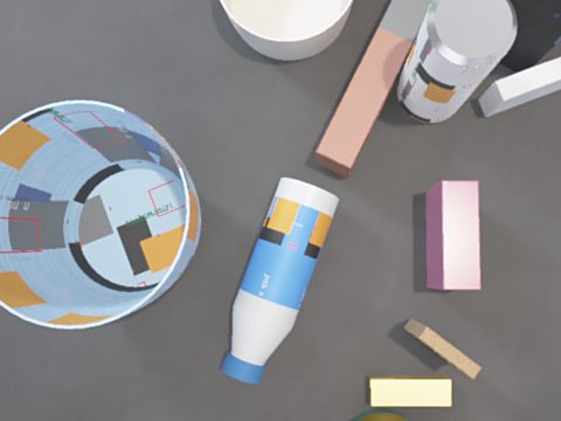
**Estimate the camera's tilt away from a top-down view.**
7°

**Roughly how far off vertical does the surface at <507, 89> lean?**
89°

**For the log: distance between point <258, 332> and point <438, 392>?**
5.6 inches

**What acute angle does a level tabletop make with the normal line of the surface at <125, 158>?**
15°

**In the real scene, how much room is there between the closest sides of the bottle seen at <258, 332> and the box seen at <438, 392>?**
2.7 inches

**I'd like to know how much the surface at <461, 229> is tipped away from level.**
0°

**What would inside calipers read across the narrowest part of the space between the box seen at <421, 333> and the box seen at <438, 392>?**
0.4 inches

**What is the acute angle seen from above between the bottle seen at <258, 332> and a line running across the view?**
70°

